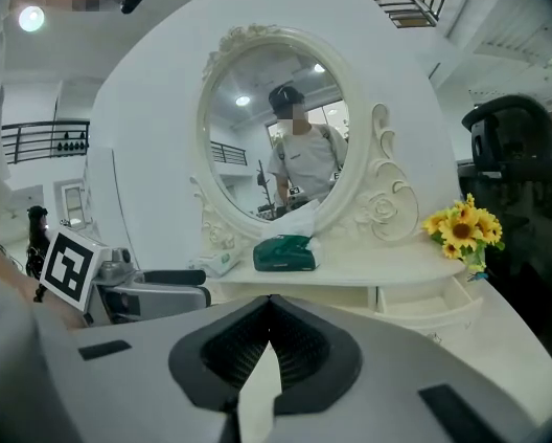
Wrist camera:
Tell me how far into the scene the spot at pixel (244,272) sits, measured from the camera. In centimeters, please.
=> Around 41.0 cm
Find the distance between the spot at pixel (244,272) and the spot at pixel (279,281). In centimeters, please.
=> Around 11.8 cm
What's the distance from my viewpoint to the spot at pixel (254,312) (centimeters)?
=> Around 8.5 cm
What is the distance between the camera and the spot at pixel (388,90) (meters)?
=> Around 0.269 m
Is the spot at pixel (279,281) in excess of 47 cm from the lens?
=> Nope
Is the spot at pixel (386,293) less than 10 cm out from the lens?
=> Nope
